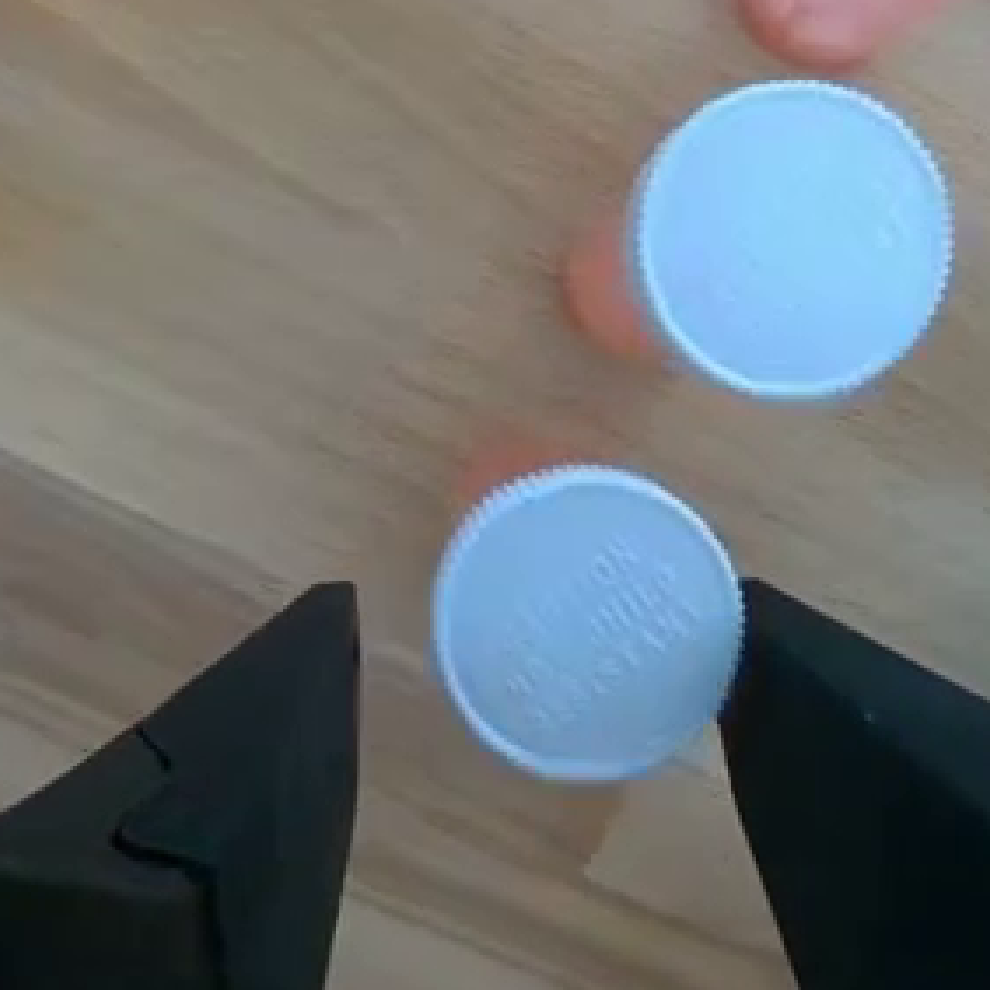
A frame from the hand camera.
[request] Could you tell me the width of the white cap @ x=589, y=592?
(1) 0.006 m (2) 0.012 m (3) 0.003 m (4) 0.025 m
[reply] (4) 0.025 m
